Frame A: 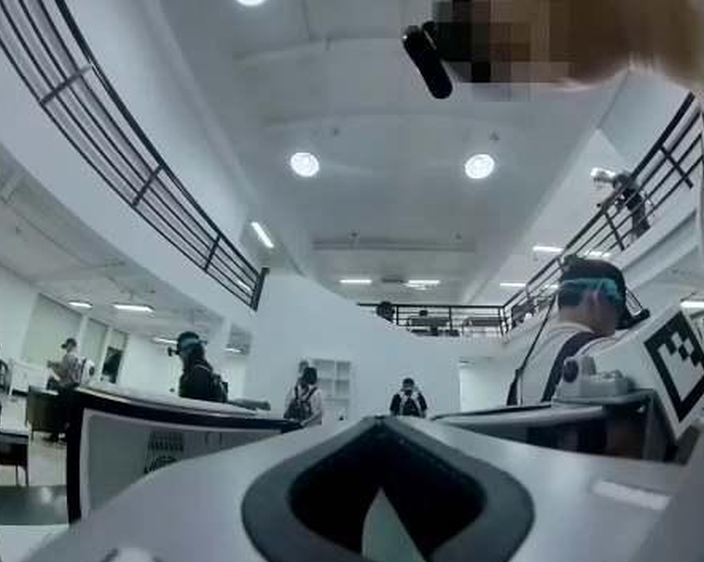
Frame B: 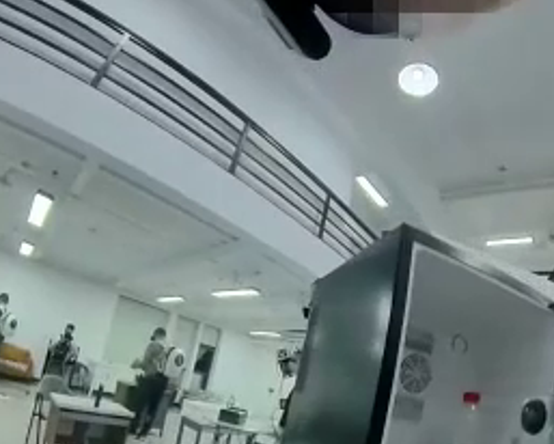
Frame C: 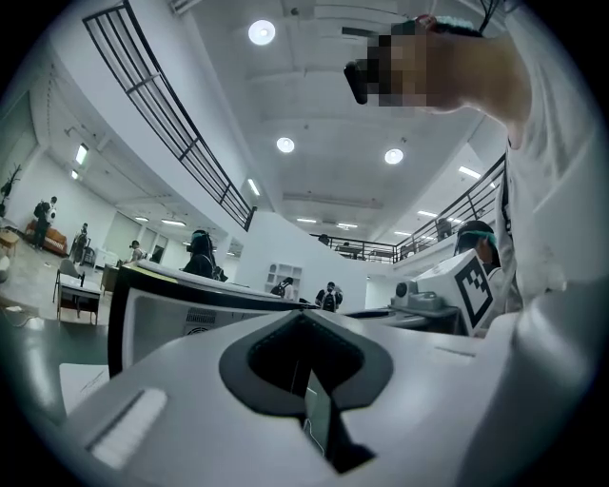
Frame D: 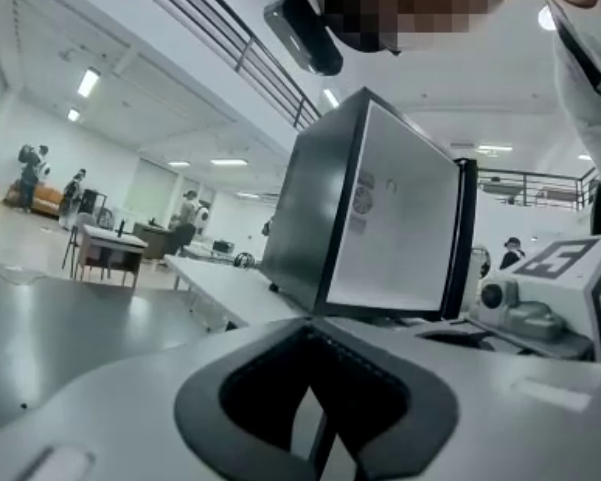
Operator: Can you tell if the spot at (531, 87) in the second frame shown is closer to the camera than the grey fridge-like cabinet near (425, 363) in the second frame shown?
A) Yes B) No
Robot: B)
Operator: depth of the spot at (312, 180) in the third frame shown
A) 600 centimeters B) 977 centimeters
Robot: A)
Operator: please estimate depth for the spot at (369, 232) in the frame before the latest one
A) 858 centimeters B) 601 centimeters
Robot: A)
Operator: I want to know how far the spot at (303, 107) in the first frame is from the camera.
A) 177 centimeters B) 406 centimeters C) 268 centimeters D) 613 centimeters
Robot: B)
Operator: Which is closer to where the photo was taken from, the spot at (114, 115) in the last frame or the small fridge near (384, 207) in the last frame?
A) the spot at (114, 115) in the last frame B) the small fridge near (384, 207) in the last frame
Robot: B)
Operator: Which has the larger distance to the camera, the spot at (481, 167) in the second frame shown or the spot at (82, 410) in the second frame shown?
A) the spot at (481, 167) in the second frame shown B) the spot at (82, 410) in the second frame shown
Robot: A)
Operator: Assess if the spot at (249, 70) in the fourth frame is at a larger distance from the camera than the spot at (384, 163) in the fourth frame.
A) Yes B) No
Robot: A)
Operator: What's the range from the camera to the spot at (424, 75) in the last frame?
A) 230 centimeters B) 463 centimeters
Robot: B)
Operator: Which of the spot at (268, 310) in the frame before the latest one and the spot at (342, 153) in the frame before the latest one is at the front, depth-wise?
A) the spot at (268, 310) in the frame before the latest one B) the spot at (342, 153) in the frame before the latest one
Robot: A)
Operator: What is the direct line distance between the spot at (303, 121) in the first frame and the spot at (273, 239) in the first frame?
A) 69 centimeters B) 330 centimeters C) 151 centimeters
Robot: B)
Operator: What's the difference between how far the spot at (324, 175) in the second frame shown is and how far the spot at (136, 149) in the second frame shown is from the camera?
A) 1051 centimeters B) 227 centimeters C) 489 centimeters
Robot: B)
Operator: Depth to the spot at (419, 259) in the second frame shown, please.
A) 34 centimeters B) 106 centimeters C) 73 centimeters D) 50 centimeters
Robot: D)
